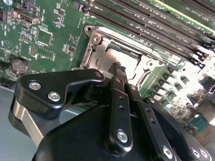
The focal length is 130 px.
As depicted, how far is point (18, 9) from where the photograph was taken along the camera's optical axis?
136 mm

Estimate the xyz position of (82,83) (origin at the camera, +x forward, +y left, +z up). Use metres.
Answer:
(0.098, 0.019, -0.003)

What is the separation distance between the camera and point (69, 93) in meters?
0.095

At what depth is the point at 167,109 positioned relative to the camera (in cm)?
19.9

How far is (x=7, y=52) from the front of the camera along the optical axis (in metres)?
0.167

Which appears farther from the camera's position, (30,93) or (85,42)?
(85,42)

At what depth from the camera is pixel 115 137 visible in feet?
0.203

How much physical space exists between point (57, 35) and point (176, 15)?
0.130 meters

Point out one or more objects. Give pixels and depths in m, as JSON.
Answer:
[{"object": "cpu", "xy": [126, 55], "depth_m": 0.152}]

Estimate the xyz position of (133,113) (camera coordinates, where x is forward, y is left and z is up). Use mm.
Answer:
(98, -19, -25)

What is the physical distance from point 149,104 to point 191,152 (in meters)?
0.044

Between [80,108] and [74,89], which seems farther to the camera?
[80,108]

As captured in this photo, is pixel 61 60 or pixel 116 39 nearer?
pixel 116 39

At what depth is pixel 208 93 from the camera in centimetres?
18.1

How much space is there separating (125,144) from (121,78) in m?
0.083

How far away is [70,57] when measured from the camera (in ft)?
0.544

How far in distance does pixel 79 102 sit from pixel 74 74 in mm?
24

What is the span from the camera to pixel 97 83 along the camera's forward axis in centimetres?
10.9
